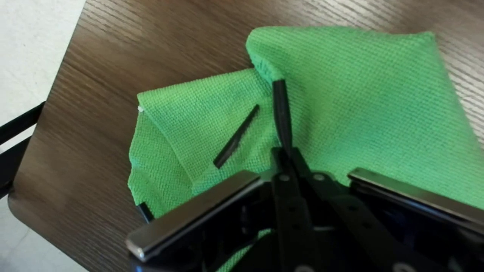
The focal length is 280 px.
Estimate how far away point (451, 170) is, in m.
0.169
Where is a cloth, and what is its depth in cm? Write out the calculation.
Pixel: (380, 122)
Opposite edges: (137, 123), (464, 115)
Span in pixels = √((464 - 137)² + (123 - 115)²) = 327 px
Actual span ≈ 21.6 cm
Distance from the camera = focal length × actual span / span in pixels = 280 × 21.6 / 327 = 18.5 cm
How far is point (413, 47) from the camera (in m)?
0.156
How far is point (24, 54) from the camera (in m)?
1.189
